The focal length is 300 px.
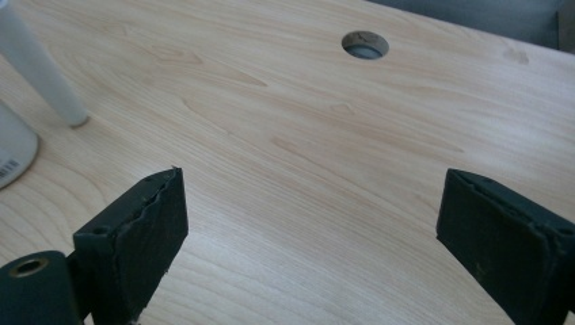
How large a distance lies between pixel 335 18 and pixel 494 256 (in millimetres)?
323

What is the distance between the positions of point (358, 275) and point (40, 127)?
27.3 centimetres

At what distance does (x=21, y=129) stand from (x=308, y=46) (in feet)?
0.829

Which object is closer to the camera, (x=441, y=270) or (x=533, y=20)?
(x=441, y=270)

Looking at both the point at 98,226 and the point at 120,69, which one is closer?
the point at 98,226

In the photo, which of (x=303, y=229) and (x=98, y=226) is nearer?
(x=98, y=226)

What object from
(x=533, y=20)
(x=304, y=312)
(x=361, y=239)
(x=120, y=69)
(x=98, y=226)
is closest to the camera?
(x=98, y=226)

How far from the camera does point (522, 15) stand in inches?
55.42

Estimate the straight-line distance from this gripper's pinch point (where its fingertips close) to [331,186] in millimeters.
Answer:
106

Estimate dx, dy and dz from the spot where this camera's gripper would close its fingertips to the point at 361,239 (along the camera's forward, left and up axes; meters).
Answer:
(0.082, -0.040, -0.044)

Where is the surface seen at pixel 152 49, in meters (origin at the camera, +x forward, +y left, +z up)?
(0.299, 0.137, 0.115)

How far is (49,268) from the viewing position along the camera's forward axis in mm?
56

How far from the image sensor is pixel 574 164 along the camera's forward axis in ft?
0.751

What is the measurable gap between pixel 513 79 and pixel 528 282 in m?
0.295

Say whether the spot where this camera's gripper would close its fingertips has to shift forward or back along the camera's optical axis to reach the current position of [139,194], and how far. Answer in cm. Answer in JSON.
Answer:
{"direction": "back", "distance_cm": 3.7}

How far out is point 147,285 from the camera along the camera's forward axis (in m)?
0.070

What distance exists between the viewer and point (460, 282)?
0.180 m

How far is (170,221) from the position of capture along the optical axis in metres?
0.082

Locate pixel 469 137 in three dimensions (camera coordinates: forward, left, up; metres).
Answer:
(0.243, -0.151, 0.021)

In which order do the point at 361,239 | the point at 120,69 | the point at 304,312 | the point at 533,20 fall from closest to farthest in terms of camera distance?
the point at 304,312 → the point at 361,239 → the point at 120,69 → the point at 533,20

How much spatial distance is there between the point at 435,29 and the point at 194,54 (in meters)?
0.264

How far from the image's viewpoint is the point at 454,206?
0.085 metres

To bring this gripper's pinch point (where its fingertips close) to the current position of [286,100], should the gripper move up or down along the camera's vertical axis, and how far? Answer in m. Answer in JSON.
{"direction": "up", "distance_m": 0.061}

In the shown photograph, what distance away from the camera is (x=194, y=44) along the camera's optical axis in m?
0.305

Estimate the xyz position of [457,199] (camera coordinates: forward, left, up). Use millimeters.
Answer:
(83, -48, -11)

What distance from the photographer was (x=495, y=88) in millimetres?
274

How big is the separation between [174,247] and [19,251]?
0.567 ft
